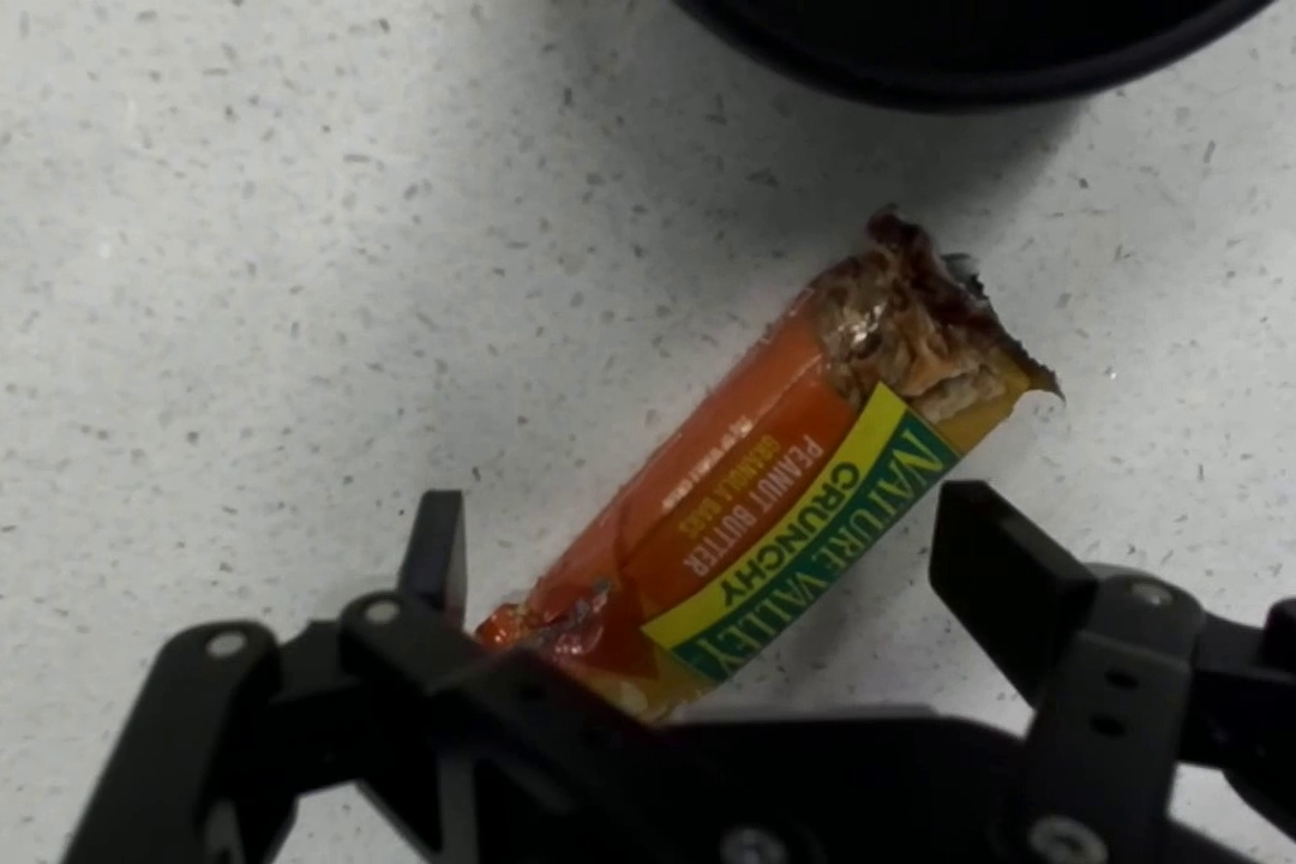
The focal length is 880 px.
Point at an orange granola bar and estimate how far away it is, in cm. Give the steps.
Location: (720, 492)
Opposite edges: (689, 415), (847, 568)
Apparent size = √((847 − 689)² + (568 − 415)²) = 220 px
True size ≈ 4.4 cm
Depth = focal length × true size ÷ apparent size = 880 × 4.4 ÷ 220 = 17.6 cm
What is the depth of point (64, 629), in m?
0.189
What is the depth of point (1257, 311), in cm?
19.4
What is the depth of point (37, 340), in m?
0.168
